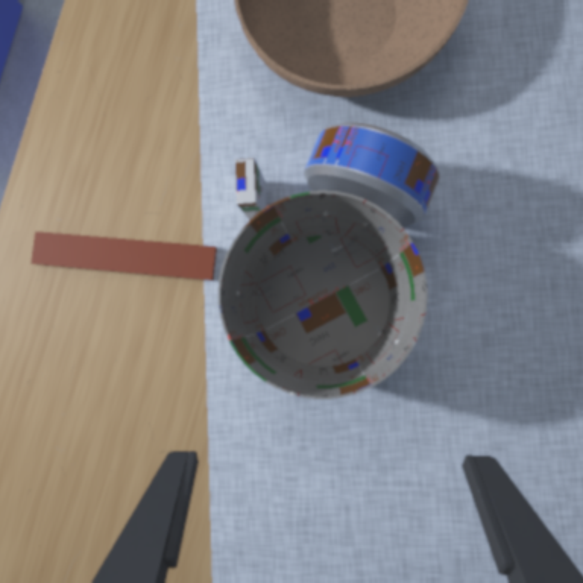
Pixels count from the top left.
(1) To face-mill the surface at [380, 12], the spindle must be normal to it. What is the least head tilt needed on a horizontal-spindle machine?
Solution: About 90 deg.
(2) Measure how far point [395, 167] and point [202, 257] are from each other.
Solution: About 0.162 meters.
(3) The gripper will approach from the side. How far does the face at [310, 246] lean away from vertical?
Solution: About 89 deg.
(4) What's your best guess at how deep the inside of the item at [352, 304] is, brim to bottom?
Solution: About 0.082 meters.
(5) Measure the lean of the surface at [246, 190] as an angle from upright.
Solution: About 89 deg.
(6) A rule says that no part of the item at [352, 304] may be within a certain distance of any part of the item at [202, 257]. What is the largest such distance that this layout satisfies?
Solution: About 0.035 meters.
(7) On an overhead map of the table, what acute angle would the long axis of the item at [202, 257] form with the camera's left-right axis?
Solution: About 6 deg.
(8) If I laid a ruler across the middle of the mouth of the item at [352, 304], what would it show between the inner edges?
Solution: About 0.116 meters.
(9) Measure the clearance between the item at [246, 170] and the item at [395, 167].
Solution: About 0.032 meters.
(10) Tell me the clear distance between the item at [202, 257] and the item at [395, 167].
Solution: About 0.087 meters.
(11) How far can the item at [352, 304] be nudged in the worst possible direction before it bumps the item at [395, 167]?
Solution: About 0.010 meters.
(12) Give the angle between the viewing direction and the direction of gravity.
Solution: About 6 deg.
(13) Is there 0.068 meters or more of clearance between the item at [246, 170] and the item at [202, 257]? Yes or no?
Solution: No.
